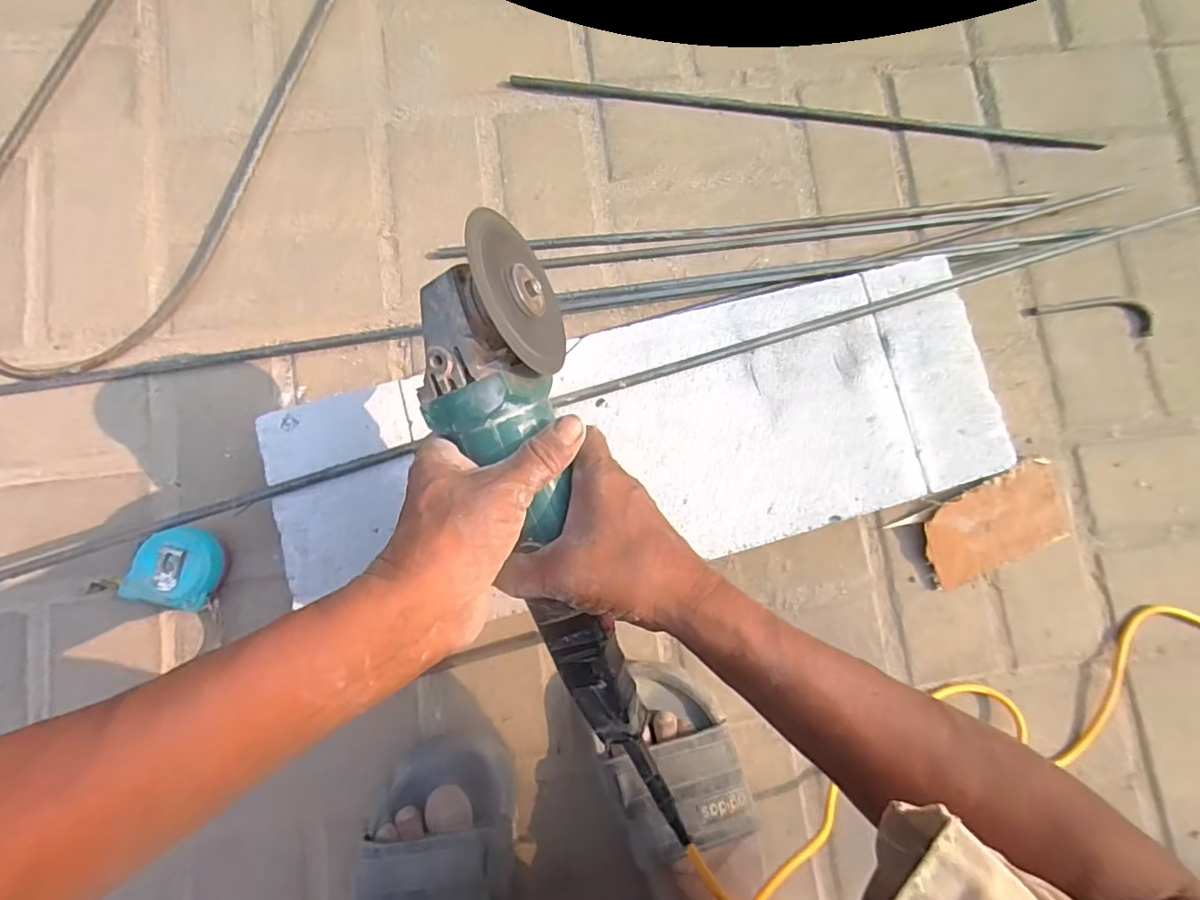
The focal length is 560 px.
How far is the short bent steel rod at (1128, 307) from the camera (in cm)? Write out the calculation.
Endpoints: (1022, 310), (1152, 335)
Actual span ≈ 13.7 cm
Span in pixels = sqrt((1152 - 1022)^2 + (335 - 310)^2) = 132 px
Depth = focal length * actual span / span in pixels = 560 * 13.7 / 132 = 58.1 cm
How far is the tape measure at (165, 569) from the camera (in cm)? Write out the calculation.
Endpoints: (127, 569), (227, 569)
Actual span ≈ 8.6 cm
Span in pixels = 227 - 127 = 100 px
Depth = focal length * actual span / span in pixels = 560 * 8.6 / 100 = 48.2 cm
